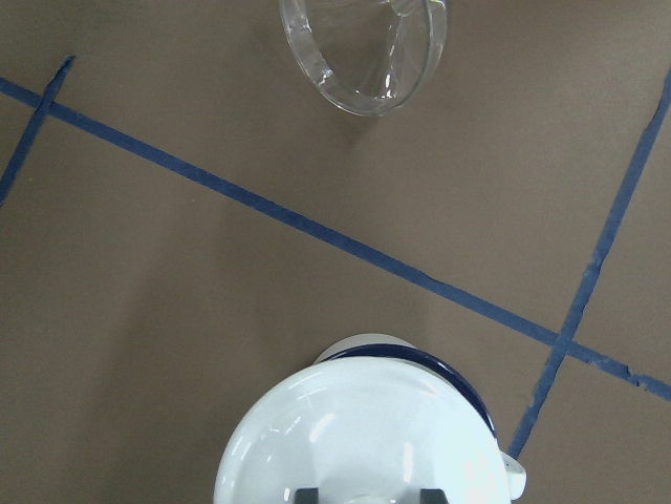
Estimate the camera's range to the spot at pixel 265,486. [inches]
Close to 6.9 inches.

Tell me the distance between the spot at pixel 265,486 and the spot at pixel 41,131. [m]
Roughly 0.295 metres in a straight line.

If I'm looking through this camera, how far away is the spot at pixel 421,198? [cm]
The depth is 33.4 centimetres.

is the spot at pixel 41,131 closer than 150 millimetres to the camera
no

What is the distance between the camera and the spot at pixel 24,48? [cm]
Its depth is about 34.0 centimetres.

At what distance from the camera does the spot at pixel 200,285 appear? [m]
Around 0.334 metres.

